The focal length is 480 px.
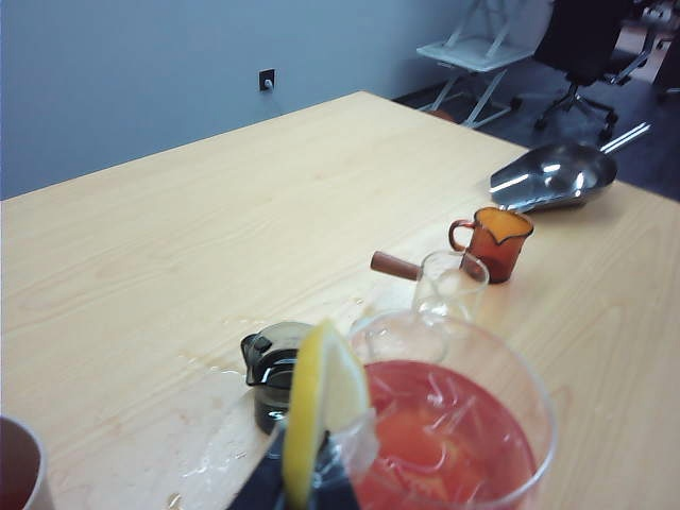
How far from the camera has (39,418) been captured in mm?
335

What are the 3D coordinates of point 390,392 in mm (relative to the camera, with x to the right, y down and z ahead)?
(14, 47, 165)

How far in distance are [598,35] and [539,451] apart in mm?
2997

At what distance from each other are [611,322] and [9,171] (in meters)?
1.736

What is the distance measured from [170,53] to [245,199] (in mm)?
1479

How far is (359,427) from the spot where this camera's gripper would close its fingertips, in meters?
0.026

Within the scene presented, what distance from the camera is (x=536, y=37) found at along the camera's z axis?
9.662 ft

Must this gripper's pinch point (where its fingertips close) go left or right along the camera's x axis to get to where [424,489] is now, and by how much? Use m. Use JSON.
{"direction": "right", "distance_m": 0.031}

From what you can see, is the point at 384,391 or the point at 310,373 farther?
the point at 384,391

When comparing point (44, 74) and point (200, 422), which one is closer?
point (200, 422)

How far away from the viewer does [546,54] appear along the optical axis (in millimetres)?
2931

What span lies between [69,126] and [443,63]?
2059 mm

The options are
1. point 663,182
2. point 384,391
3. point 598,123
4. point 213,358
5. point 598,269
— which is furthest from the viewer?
point 598,123

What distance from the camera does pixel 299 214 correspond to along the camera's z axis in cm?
58.2

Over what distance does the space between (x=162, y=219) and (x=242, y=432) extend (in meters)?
0.294

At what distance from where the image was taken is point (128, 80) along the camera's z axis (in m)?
1.710

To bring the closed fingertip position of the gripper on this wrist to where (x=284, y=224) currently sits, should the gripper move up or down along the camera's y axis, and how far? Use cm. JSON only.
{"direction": "up", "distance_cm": 7.5}

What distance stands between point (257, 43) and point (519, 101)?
6.541 feet

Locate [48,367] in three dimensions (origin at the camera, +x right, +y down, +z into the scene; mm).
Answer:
(-229, 85, 370)

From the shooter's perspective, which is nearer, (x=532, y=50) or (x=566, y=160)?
(x=566, y=160)

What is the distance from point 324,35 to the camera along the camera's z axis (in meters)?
2.421

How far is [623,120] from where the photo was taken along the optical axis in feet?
10.695

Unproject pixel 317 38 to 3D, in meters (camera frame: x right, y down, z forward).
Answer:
(-0.158, -1.076, 2.394)

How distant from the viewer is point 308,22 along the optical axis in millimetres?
2300

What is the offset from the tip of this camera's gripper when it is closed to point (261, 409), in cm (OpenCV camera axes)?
(-5.2, 6.9, 24.4)

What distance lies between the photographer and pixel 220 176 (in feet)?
2.081

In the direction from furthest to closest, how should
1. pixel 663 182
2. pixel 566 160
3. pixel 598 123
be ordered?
pixel 598 123, pixel 663 182, pixel 566 160
